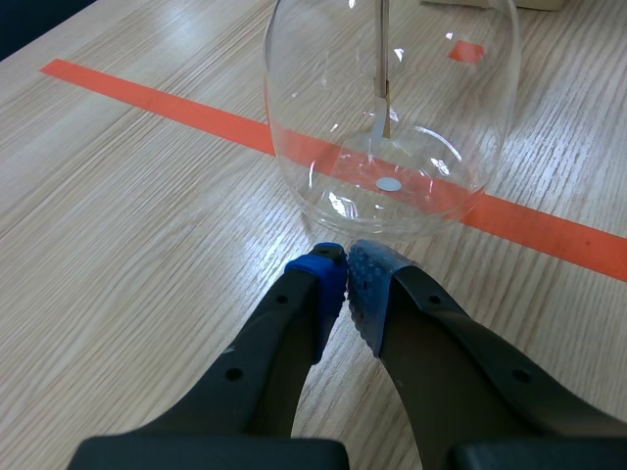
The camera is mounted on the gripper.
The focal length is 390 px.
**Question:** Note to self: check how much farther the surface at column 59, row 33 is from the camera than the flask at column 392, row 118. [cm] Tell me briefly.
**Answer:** Roughly 15.5 centimeters.

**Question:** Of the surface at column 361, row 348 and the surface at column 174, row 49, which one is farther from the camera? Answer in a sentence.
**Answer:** The farther one is the surface at column 174, row 49.

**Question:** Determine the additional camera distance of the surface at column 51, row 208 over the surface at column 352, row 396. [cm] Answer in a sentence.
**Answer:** The surface at column 51, row 208 is farther by 8.7 centimeters.

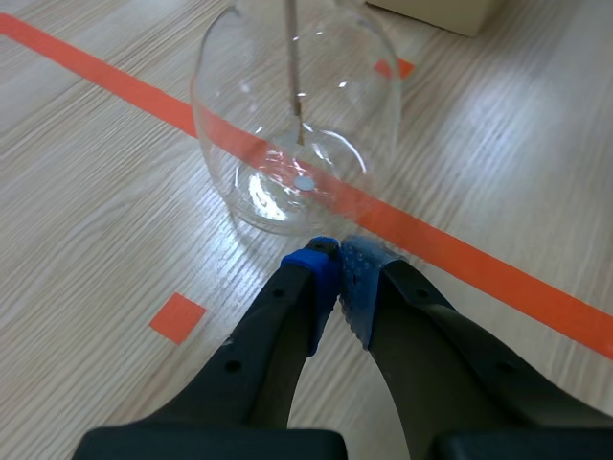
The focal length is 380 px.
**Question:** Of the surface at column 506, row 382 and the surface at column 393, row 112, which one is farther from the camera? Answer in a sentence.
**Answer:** The farther one is the surface at column 393, row 112.

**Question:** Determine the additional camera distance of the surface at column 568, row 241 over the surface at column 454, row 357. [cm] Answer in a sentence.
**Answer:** The surface at column 568, row 241 is farther by 11.8 centimeters.

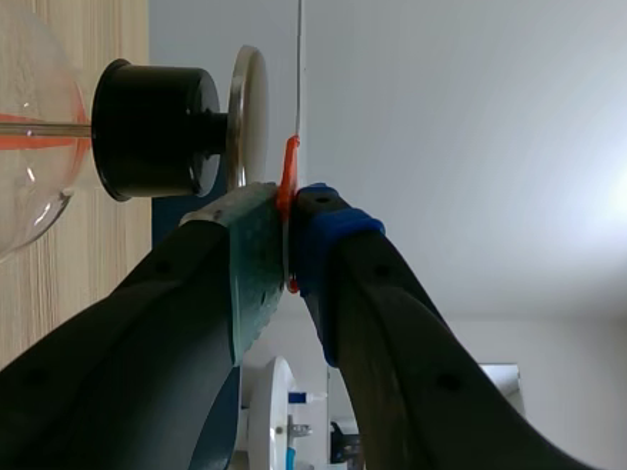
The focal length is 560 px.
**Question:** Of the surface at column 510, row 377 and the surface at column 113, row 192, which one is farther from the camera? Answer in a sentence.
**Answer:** The farther one is the surface at column 510, row 377.

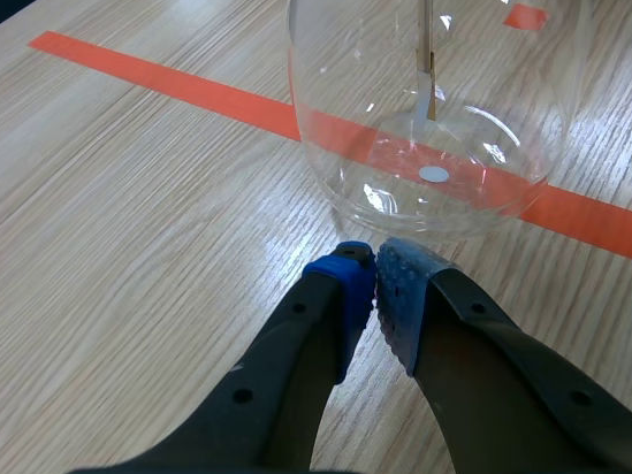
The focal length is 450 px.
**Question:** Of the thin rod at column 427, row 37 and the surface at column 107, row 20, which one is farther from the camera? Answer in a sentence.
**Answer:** The farther one is the surface at column 107, row 20.

